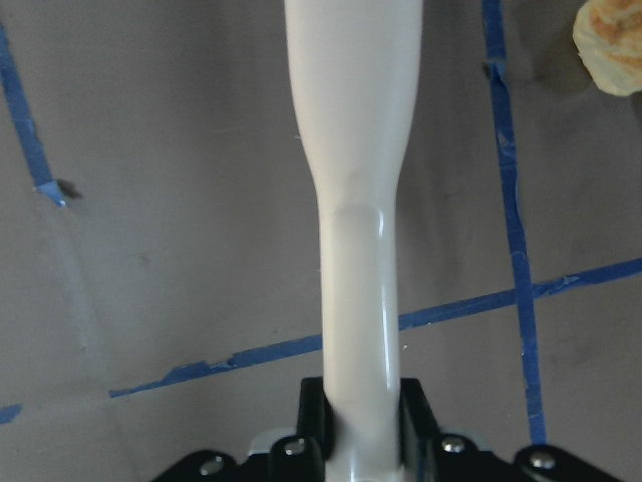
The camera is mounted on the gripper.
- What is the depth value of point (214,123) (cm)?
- The camera is 24.6 cm from point (214,123).
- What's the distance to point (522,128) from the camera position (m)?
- 0.260 m.
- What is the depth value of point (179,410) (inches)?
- Approximately 11.5 in.
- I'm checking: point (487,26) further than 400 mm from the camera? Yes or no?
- no
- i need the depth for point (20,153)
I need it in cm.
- About 24.2 cm from the camera.
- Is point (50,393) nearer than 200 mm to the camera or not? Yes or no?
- no
